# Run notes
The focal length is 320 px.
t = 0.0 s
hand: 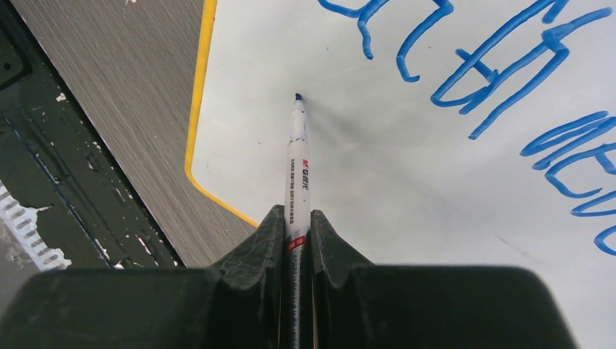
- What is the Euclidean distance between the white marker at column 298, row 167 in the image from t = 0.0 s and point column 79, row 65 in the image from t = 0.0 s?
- 28.7 cm
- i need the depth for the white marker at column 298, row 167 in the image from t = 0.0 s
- 13.4 cm
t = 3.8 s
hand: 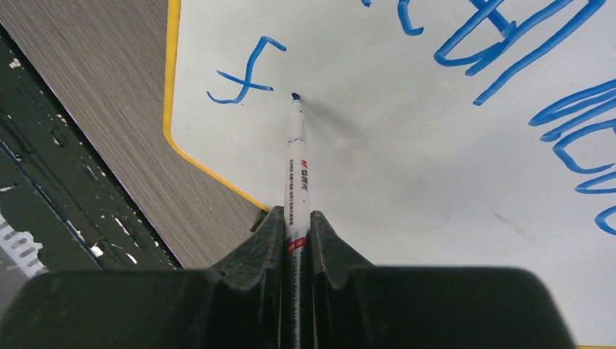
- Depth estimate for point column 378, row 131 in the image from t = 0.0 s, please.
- 15.3 cm
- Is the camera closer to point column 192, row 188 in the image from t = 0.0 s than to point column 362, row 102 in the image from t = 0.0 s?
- no
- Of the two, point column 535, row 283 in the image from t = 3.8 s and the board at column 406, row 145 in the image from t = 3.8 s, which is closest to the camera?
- point column 535, row 283 in the image from t = 3.8 s
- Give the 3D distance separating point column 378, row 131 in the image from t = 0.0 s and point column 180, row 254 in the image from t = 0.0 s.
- 25.3 cm
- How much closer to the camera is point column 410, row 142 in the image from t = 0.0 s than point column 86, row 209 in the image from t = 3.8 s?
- 14.6 cm
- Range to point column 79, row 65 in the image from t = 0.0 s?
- 29.7 cm
